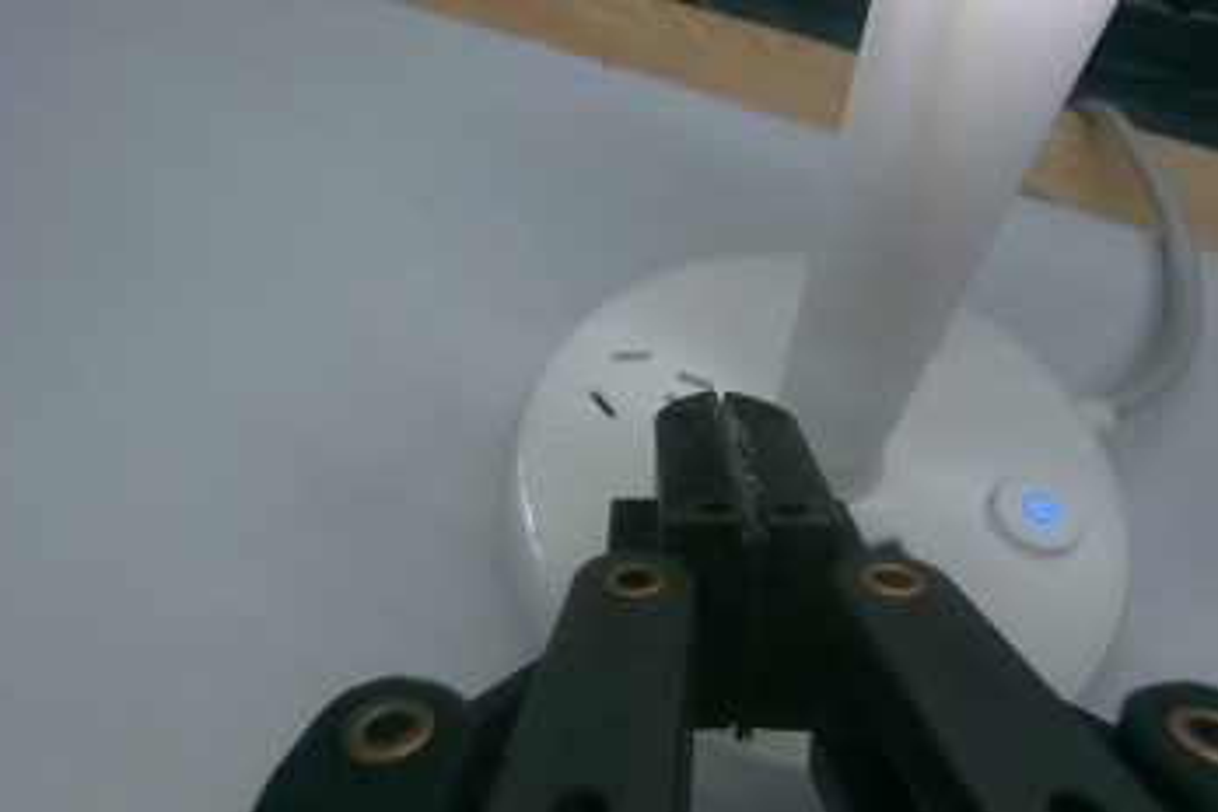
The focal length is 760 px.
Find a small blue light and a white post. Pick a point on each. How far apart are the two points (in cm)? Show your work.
Small blue light: at (1037, 505), depth ≈ 13.7 cm
White post: at (971, 61), depth ≈ 7.3 cm
Difference in the image plane ≈ 6.4 cm
Depth difference = 13.7 - 7.3 = 6.4 cm
Straight-line distance = √(difference in the image plane² + depth difference²) = √(6.4² + 6.4²) = 9.1 cm
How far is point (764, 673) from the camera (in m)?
0.077
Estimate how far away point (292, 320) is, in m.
0.198
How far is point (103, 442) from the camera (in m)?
0.173
